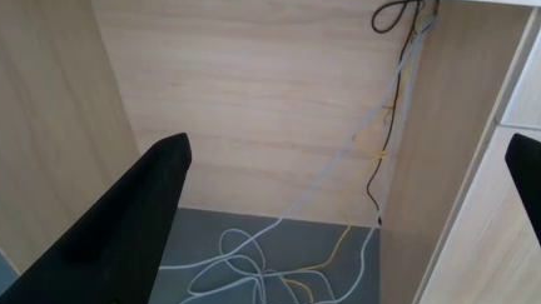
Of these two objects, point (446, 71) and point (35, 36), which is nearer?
point (446, 71)

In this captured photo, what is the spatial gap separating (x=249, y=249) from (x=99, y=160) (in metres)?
0.480

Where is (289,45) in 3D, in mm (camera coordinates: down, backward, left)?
(-238, -946, -47)

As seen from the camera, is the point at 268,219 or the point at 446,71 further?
the point at 268,219

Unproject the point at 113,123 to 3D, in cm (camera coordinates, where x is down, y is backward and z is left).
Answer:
(-7.1, -111.1, 39.1)

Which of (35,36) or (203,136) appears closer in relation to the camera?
(35,36)

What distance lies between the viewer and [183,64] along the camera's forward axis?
1032mm

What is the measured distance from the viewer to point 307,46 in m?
0.939

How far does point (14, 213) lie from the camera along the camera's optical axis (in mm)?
856

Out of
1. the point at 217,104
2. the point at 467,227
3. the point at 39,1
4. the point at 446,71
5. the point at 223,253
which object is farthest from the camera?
the point at 223,253

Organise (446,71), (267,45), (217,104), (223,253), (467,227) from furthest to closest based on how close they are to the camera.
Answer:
(223,253)
(217,104)
(267,45)
(446,71)
(467,227)

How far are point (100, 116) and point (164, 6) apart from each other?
0.314m

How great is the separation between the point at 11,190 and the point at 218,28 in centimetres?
51.8

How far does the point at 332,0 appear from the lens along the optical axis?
863 mm

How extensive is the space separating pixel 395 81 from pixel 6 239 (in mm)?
856

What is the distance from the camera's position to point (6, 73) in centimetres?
79.1

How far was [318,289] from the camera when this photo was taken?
115.3cm

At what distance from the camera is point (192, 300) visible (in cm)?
117.3

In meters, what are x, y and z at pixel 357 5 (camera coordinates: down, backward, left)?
(-0.304, -0.859, -0.183)

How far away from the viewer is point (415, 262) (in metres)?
0.727

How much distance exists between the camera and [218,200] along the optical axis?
1.334 metres

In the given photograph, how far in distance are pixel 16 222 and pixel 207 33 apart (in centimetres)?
53.9

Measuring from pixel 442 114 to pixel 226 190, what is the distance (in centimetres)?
79.2
